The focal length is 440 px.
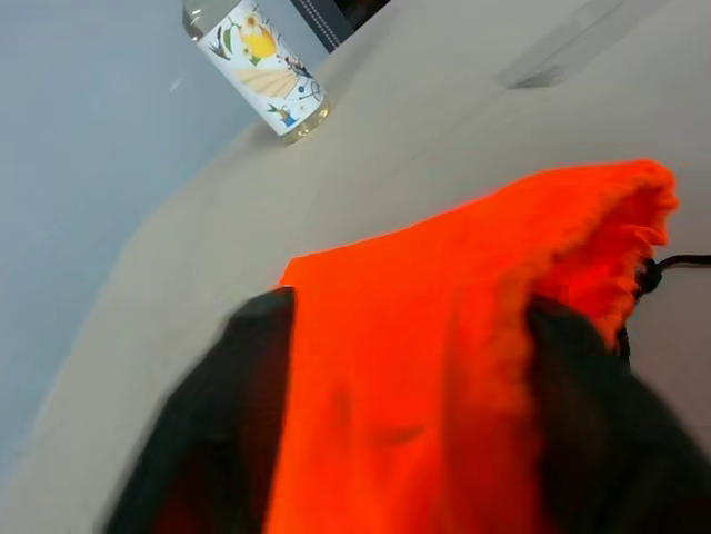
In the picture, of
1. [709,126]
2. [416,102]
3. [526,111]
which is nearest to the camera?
[709,126]

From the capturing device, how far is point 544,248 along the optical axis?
0.09 metres

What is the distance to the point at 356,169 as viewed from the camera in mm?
316

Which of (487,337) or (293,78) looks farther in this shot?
(293,78)

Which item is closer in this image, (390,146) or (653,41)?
(653,41)

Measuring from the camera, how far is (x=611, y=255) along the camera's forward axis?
10.7 cm

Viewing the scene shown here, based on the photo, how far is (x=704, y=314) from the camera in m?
0.11

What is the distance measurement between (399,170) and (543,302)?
8.10 inches

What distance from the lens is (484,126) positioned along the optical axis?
0.808ft

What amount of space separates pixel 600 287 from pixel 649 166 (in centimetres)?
3.1

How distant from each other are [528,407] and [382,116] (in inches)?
12.01

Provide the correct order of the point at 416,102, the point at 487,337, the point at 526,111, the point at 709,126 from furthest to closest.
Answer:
the point at 416,102 > the point at 526,111 > the point at 709,126 > the point at 487,337

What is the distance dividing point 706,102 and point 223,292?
296 mm

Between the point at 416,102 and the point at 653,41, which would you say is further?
the point at 416,102

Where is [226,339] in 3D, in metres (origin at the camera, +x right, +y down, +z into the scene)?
(-0.023, 0.012, 0.076)

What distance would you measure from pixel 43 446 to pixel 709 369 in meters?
0.46

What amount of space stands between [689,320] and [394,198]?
0.551 feet

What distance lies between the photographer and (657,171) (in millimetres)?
101

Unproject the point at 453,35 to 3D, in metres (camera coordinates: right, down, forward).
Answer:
(0.081, -0.192, 0.356)

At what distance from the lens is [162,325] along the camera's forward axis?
0.37m

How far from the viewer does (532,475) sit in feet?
0.24

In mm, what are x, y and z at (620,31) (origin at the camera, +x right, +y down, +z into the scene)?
(136, -122, 222)

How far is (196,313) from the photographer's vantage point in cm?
33.9
